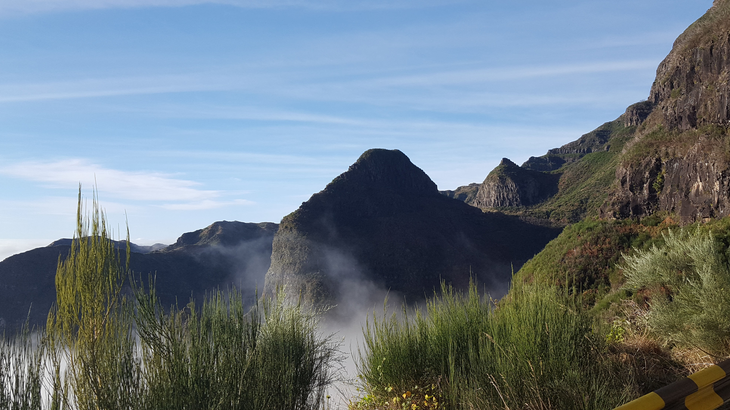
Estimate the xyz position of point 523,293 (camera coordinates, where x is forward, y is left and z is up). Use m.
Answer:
(4.88, -1.54, -0.86)

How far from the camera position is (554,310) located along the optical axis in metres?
4.36

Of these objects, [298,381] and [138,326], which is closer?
[138,326]

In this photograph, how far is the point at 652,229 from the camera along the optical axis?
159 feet

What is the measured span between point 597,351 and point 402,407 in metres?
1.83

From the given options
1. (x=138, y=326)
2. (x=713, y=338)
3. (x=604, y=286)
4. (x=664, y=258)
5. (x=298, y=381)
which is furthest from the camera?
(x=604, y=286)

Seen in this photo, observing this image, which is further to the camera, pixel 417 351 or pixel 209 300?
pixel 417 351

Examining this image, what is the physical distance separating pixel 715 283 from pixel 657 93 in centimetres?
8024

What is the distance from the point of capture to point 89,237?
3.22 meters

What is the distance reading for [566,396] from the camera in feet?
11.9

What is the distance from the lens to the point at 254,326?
3862 millimetres

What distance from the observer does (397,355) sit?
18.0ft

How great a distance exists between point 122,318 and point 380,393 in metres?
3.10

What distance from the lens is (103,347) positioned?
9.60 ft

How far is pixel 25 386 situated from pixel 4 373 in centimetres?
20

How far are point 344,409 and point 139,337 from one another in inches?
124

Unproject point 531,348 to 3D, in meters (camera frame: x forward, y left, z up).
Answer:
(3.91, -1.30, -1.12)

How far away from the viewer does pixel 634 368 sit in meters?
5.20

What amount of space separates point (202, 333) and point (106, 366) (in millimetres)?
551

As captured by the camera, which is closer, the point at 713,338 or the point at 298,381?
the point at 298,381

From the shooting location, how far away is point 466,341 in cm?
513

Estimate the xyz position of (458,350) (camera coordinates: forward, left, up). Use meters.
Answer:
(5.05, -0.94, -1.47)

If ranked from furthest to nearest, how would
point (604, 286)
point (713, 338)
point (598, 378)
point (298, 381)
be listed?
point (604, 286), point (713, 338), point (298, 381), point (598, 378)
